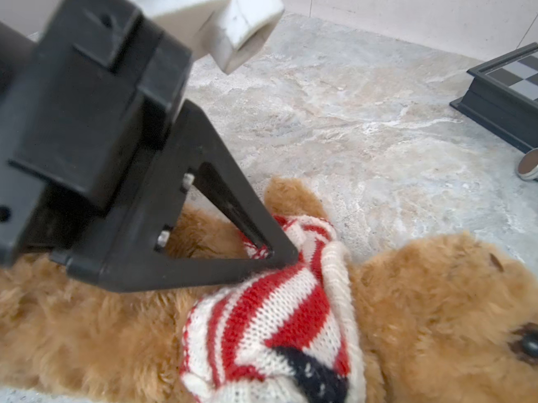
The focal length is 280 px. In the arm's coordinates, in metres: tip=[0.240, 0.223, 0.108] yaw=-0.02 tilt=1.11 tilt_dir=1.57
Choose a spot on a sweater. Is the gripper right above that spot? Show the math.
Sweater: at (267, 311)
Where the gripper would land: (259, 398)
Gap right in the picture ≈ 0.003 m
Gap up in the picture ≈ 0.025 m
Picture right, in the arm's axes = (cos(yaw), sin(yaw)) = (cos(-0.02), sin(-0.02)) = (1.000, -0.020)
Picture up, in the arm's axes = (-sin(yaw), cos(yaw)) = (0.020, 1.000)
Move = gap right × picture right + gap up × picture up = 0.003 × (1.000, -0.020) + 0.025 × (0.020, 1.000) = (0.004, 0.025) m
New position = tip + move = (0.240, 0.223) + (0.004, 0.025) = (0.244, 0.248) m
Length of the move = √(0.004² + 0.025²) = 0.025 m
Lined up (within 0.02 m)? 0.025 ≥ 0.02, so no
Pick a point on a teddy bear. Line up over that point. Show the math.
Teddy bear: at (461, 315)
Where the gripper would land: (259, 398)
Gap right in the picture ≈ 0.097 m
Gap up in the picture ≈ 0.036 m
Picture right, in the arm's axes = (cos(yaw), sin(yaw)) = (cos(-0.02), sin(-0.02)) = (1.000, -0.020)
Picture up, in the arm's axes = (-sin(yaw), cos(yaw)) = (0.020, 1.000)
Move = gap right × picture right + gap up × picture up = 0.097 × (1.000, -0.020) + 0.036 × (0.020, 1.000) = (0.098, 0.034) m
New position = tip + move = (0.240, 0.223) + (0.098, 0.034) = (0.338, 0.257) m
Length of the move = √(0.098² + 0.034²) = 0.104 m
Already lined up (within 0.02 m)? 0.104 ≥ 0.02, so no
